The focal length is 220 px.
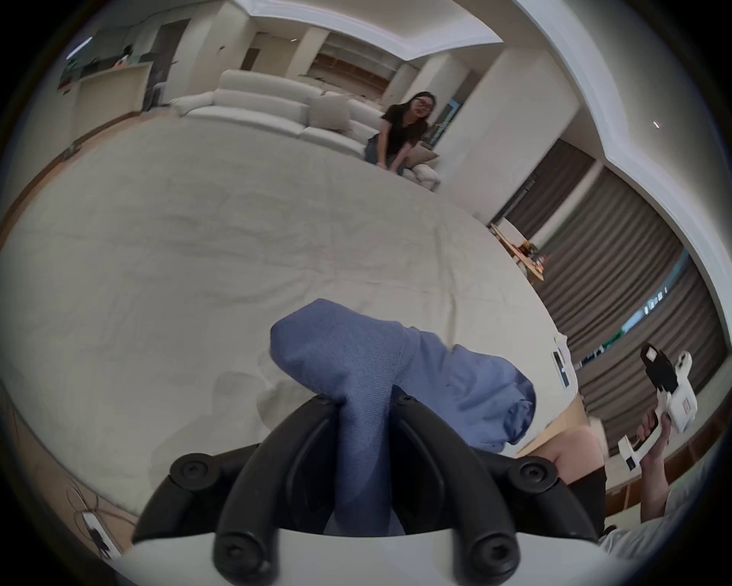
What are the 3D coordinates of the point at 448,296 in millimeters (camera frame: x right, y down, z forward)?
(181, 5, 459)

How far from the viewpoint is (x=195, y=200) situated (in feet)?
0.969

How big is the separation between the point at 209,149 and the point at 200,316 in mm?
567

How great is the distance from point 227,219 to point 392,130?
5.497 feet

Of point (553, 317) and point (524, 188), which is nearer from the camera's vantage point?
point (553, 317)

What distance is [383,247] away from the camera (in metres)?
0.459

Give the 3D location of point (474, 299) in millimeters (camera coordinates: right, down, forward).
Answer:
(276, 14, 512)

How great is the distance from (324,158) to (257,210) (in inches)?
19.82

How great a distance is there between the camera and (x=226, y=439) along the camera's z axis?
147mm

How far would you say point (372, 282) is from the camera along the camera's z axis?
0.371m

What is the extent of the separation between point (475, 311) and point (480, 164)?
6.116ft

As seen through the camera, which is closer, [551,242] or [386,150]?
[386,150]

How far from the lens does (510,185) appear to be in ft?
5.828

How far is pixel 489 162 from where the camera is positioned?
1.584 meters

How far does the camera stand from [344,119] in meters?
1.678

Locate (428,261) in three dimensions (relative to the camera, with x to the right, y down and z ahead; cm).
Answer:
(15.3, -8.0, 51.4)

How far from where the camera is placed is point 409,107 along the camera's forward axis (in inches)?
49.27

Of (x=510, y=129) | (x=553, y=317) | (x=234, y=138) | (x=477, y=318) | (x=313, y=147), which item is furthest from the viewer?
(x=553, y=317)

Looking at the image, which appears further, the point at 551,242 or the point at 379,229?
the point at 551,242

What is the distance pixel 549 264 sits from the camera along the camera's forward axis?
7.995 ft

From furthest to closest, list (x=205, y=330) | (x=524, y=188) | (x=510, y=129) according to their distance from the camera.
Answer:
(x=524, y=188), (x=510, y=129), (x=205, y=330)

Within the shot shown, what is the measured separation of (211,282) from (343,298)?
187 mm

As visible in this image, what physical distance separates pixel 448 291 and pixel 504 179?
2107 mm
